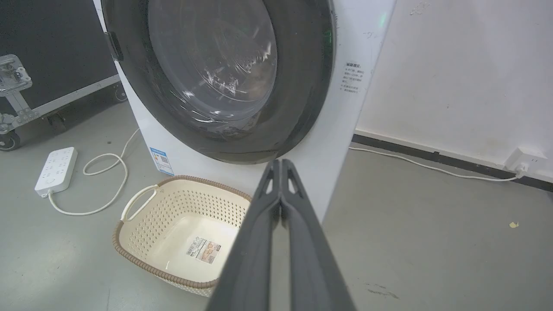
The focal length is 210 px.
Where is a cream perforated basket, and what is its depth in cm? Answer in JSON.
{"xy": [173, 239], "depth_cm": 60.3}
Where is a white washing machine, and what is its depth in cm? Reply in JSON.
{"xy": [244, 70], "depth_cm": 43.1}
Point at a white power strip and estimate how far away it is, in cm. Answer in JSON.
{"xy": [56, 173], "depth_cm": 74.9}
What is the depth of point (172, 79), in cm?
50.2
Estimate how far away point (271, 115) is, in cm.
39.8
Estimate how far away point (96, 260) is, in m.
0.553
